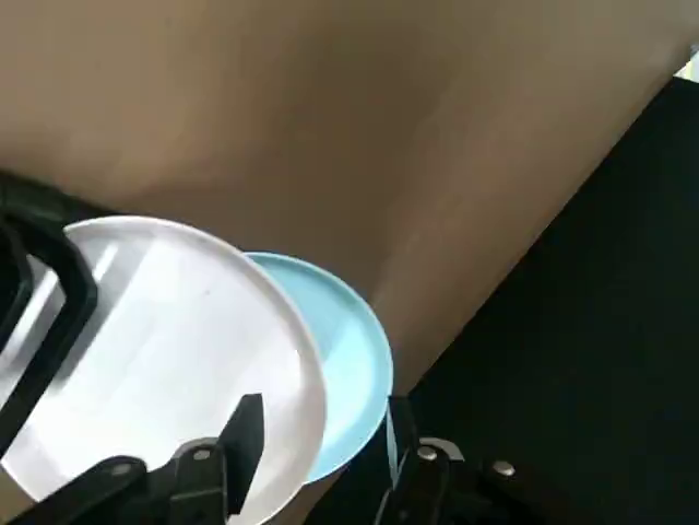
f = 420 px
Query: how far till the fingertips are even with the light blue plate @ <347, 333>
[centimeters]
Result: 14.2 cm.
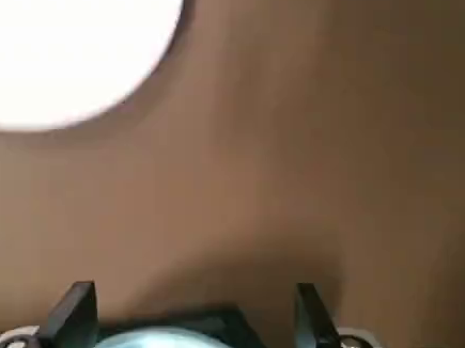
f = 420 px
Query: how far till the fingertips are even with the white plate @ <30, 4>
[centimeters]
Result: 9.8 cm.
